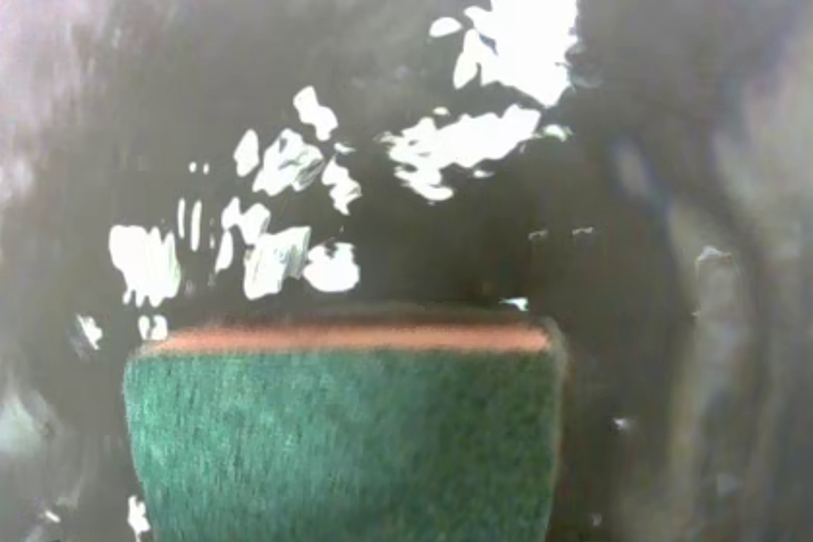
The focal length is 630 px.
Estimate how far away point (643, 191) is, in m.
0.094
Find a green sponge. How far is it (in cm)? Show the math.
Position in the image: (348, 445)
Edge pixels: (147, 514), (547, 510)
Span in the image = sqrt((547 - 147)^2 + (514 - 510)^2) = 400 px
Actual span ≈ 5.3 cm
Depth = focal length * actual span / span in the image = 630 * 5.3 / 400 = 8.3 cm
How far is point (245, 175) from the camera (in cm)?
10.3
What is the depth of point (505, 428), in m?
0.073
